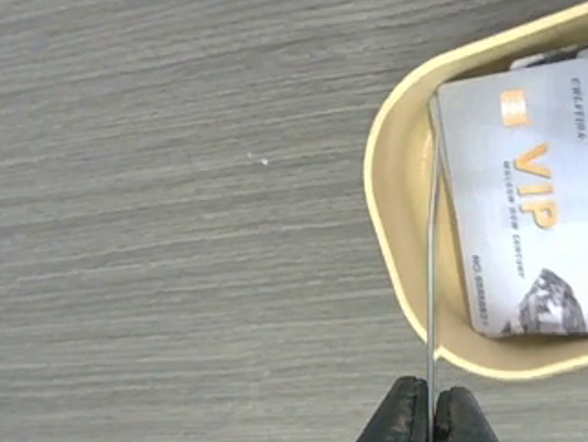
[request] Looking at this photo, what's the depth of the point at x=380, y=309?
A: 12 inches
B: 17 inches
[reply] A
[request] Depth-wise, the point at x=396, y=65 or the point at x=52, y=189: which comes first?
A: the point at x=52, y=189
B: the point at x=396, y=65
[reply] B
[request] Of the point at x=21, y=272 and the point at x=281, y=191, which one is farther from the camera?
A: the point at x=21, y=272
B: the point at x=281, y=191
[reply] A
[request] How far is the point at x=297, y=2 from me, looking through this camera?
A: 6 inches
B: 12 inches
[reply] B
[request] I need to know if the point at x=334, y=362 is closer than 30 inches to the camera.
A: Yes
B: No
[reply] A
